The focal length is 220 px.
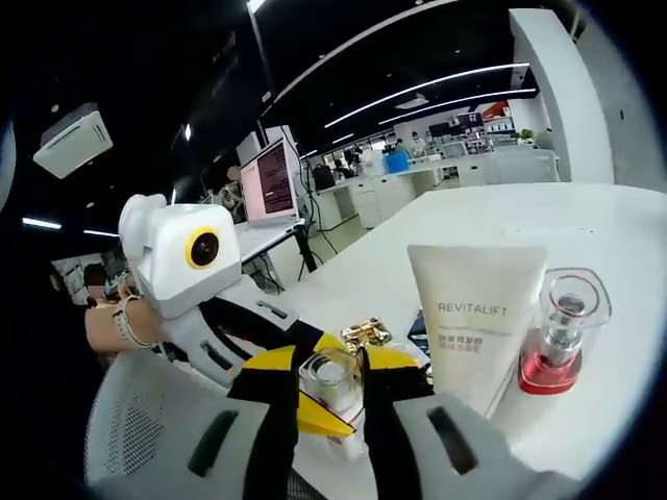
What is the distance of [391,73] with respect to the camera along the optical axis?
9.575ft

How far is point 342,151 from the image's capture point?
506.7 cm

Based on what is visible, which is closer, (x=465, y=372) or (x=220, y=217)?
(x=465, y=372)

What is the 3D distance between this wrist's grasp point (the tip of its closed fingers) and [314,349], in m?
0.02

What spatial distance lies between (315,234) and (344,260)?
3254mm

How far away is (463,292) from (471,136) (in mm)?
5072

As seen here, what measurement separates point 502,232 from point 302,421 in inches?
21.30

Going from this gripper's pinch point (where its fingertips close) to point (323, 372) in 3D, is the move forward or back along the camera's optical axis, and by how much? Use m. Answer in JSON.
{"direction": "back", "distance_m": 0.020}

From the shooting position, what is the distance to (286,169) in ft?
1.79

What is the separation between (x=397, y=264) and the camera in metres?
0.47

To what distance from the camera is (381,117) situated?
477.3cm

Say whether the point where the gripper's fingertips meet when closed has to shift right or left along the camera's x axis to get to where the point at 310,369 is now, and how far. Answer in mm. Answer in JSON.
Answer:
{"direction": "left", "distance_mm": 24}

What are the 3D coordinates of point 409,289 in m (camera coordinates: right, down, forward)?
(0.137, 0.071, 0.370)

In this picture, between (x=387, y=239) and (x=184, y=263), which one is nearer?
(x=184, y=263)

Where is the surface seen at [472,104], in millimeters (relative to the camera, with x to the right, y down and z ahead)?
(3420, -3516, 3640)

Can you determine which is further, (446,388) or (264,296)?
(264,296)

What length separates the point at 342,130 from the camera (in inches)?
197.72

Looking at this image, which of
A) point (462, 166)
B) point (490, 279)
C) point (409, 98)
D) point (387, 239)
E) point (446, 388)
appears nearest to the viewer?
point (490, 279)

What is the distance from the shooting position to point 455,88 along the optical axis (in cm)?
359.0

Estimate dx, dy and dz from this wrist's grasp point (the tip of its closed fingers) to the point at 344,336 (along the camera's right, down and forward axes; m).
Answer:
(0.008, 0.077, 0.185)

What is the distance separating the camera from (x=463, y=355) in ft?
0.27

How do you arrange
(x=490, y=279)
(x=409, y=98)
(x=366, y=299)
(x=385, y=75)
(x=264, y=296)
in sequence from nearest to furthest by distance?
(x=490, y=279)
(x=264, y=296)
(x=366, y=299)
(x=385, y=75)
(x=409, y=98)

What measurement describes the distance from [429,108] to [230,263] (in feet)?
19.50

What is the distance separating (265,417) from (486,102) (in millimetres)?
6162

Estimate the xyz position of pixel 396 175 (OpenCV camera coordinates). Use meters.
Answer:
(0.783, -0.893, 2.477)

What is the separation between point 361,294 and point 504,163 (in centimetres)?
109.6

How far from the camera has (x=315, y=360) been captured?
11.8 cm
